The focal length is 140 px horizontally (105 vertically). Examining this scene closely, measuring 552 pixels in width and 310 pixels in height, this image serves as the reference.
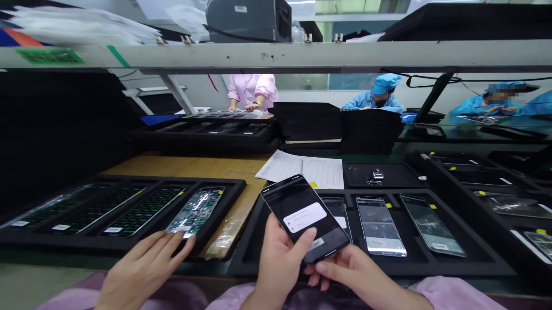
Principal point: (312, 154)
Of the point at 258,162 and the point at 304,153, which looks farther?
the point at 304,153

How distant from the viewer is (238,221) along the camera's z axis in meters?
0.327

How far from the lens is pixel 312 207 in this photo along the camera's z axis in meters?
0.216

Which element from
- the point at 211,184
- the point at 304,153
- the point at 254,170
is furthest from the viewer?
the point at 304,153

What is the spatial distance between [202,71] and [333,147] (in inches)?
39.62

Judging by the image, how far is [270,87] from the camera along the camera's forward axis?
1.123 m

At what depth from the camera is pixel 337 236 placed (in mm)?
209

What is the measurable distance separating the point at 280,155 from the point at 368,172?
0.364 meters

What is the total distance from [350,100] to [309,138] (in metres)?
1.137

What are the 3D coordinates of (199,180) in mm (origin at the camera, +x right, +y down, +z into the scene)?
(-354, 106, 429)

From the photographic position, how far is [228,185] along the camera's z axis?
0.404 m

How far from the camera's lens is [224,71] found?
0.818m

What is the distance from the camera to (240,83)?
122.2 cm

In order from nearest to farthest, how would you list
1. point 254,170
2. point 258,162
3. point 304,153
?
point 254,170 → point 258,162 → point 304,153

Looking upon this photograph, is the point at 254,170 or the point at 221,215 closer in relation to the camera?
the point at 221,215

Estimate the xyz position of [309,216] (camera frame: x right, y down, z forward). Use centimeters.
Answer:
(-0.4, 12.5, 21.3)

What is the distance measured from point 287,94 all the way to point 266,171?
4.543 ft

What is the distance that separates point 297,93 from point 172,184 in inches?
58.39

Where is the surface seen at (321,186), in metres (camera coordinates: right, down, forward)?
(0.033, 0.135, 0.454)

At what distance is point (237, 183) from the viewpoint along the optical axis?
0.405m

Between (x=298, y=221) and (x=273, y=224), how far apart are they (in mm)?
36

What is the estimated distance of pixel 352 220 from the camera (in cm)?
33.1

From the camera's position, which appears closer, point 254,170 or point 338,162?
point 254,170
